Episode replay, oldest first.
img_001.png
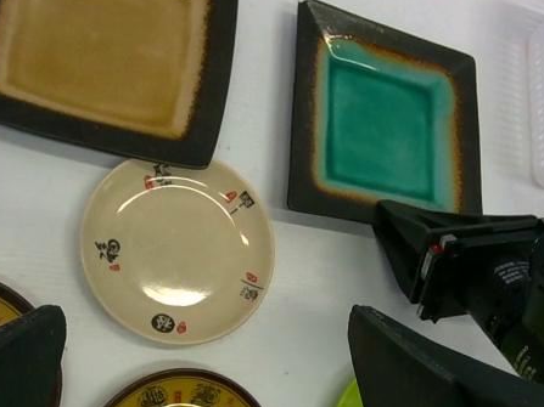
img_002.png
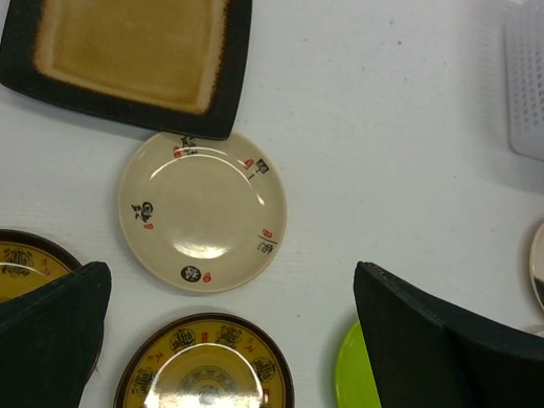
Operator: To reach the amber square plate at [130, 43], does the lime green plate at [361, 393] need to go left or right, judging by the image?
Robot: Left.
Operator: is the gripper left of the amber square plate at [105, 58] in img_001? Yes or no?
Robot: No.
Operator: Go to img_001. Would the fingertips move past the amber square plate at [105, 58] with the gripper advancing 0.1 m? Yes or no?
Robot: No.
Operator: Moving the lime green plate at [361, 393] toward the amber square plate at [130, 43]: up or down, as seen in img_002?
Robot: Up.
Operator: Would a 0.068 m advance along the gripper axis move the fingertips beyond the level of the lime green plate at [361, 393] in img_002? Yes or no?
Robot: Yes.
